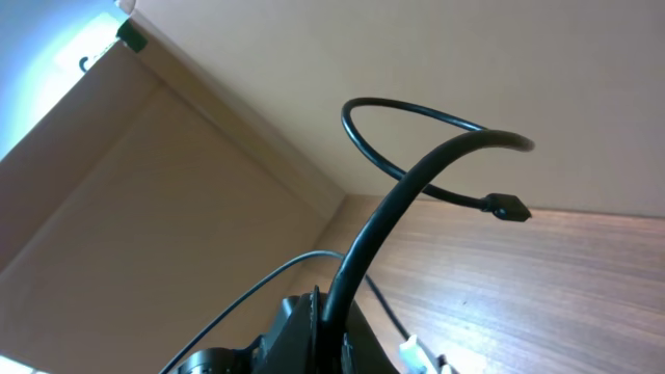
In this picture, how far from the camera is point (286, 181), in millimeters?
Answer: 1010 millimeters
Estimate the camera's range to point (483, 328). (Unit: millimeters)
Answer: 551 millimeters
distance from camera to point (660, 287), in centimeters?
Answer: 43.2 centimeters
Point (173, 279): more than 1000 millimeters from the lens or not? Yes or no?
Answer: No
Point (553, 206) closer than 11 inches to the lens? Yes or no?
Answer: No
